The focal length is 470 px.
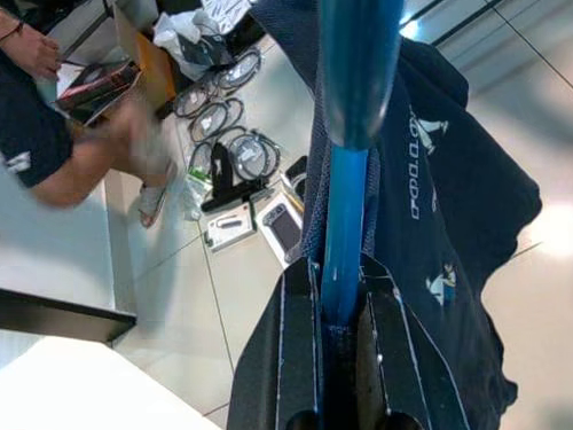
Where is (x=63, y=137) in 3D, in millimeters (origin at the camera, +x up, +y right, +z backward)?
(180, -511, -1065)

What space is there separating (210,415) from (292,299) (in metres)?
1.132

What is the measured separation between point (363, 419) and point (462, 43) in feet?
4.092

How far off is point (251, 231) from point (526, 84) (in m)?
0.736

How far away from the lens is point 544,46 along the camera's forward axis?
3.361 ft

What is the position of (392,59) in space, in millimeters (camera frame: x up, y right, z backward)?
(21, 14, -60)

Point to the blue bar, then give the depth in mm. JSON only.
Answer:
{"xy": [347, 212], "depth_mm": 80}

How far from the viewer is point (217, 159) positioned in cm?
132.3

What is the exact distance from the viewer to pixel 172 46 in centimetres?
145.5

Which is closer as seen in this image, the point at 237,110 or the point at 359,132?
the point at 359,132

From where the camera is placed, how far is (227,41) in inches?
60.44

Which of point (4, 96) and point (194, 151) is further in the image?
point (194, 151)

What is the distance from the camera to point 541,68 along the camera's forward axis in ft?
3.313

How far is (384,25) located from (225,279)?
1.177 metres

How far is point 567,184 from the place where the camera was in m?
0.904

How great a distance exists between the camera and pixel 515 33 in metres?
1.073

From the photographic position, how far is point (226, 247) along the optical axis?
1237 mm

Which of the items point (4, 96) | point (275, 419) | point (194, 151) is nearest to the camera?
point (275, 419)
